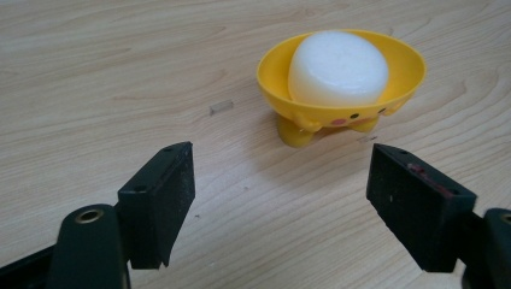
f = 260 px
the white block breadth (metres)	0.064
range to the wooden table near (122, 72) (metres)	0.232
